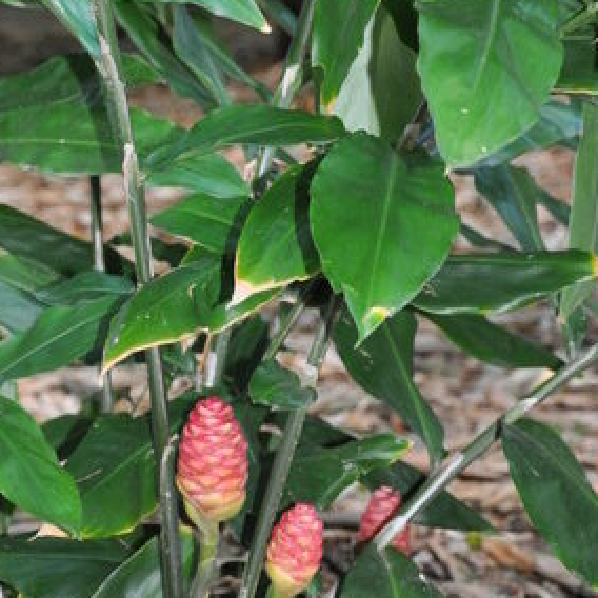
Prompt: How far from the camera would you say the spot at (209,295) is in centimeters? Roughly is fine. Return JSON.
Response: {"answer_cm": 180}

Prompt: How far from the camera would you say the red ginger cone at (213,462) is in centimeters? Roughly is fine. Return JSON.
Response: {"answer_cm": 181}

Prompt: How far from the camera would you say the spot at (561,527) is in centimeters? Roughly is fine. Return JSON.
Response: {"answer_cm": 203}

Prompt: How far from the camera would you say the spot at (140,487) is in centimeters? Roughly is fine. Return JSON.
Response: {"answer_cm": 196}

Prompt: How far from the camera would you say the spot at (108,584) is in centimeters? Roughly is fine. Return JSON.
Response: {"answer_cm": 196}

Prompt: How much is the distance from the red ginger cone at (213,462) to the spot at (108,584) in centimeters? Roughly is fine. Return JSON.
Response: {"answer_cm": 20}

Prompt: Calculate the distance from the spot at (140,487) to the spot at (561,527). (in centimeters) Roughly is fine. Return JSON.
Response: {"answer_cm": 33}

